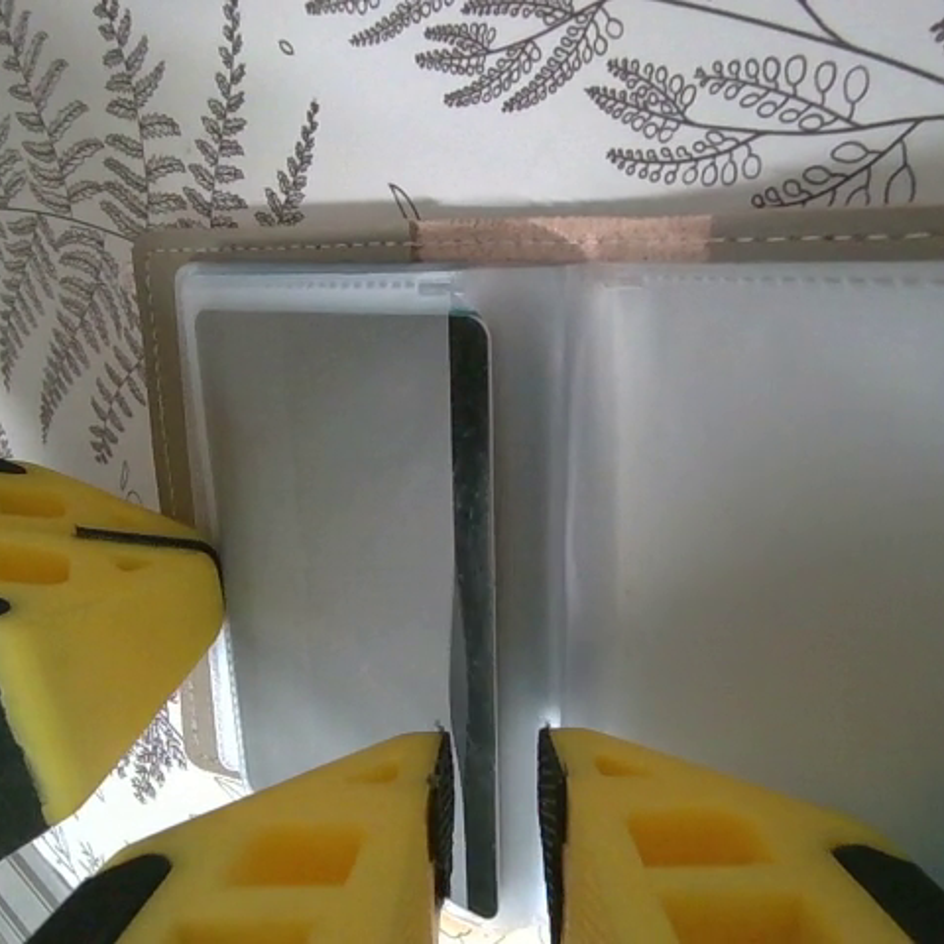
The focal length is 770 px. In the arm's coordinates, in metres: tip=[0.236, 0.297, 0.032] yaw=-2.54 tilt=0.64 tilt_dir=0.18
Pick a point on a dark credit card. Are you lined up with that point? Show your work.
Dark credit card: at (472, 590)
Spot straight below the gripper: (550, 717)
Error right in the picture ≈ -0.011 m
Error up in the picture ≈ 0.017 m
Picture right, in the arm's axes = (cos(yaw), sin(yaw)) = (cos(-2.54), sin(-2.54)) = (-0.824, -0.566)
Picture up, in the arm's axes = (-sin(yaw), cos(yaw)) = (0.566, -0.824)
Move = error right × picture right + error up × picture up = -0.011 × (-0.824, -0.566) + 0.017 × (0.566, -0.824) = (0.019, -0.008) m
New position = tip + move = (0.236, 0.297) + (0.019, -0.008) = (0.255, 0.289) m
Distance to move = √(0.019² + (-0.008)²) = 0.021 m
Lined up (within 0.02 m)? 0.021 ≥ 0.02, so no
